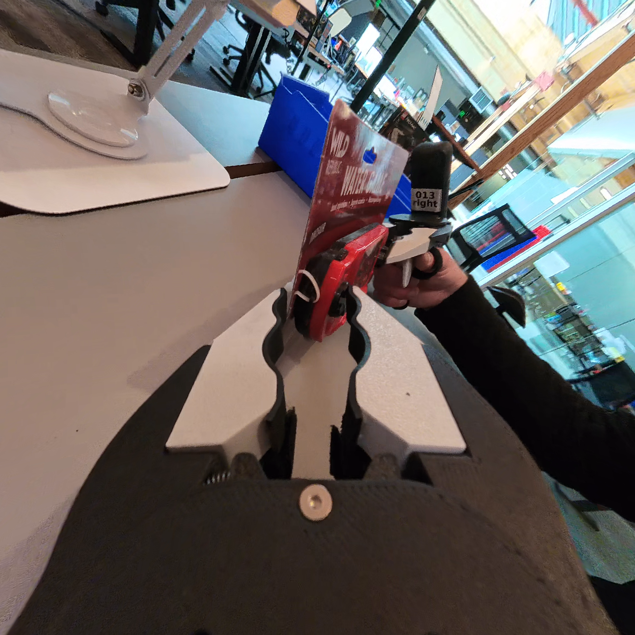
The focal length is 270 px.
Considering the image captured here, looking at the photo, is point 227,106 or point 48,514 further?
point 227,106

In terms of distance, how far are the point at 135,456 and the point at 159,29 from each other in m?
3.157

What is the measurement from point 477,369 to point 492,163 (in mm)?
3973

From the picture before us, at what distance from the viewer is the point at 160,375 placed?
0.557ft

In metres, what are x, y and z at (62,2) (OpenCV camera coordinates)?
(-1.594, -1.970, 1.665)

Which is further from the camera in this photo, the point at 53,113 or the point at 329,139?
the point at 53,113

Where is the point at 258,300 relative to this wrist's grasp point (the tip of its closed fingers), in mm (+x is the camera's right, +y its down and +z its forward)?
(-58, -1, 106)

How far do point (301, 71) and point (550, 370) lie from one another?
4.242 meters

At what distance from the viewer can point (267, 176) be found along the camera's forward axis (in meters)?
0.408

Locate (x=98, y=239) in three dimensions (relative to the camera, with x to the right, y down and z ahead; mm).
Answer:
(-158, -56, 192)

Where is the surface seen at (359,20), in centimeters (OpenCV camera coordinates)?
(56.3, -393.7, 353.0)

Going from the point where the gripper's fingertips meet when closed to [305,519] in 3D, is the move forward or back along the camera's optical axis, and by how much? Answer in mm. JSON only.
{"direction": "back", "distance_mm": 104}

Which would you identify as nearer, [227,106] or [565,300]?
[227,106]

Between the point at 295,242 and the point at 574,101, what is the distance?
4234mm

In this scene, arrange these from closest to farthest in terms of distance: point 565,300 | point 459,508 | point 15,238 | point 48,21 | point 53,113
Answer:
point 459,508 < point 15,238 < point 53,113 < point 48,21 < point 565,300

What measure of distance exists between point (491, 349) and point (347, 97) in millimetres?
5894

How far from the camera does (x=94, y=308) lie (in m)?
0.167

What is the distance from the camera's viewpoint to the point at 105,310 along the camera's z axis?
170 mm

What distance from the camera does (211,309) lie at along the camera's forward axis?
0.721 ft

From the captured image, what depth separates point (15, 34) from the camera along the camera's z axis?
4.208ft

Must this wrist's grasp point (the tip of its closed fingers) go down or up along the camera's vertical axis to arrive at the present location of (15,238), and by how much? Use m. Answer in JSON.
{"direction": "up", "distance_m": 0.032}

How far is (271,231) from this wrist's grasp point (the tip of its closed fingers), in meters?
0.214

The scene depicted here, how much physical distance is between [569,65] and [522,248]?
3.048 meters

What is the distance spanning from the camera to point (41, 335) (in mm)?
145

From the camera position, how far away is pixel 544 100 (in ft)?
15.635

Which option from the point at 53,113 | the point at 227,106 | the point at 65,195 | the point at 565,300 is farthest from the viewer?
the point at 565,300

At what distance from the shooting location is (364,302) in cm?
11.8
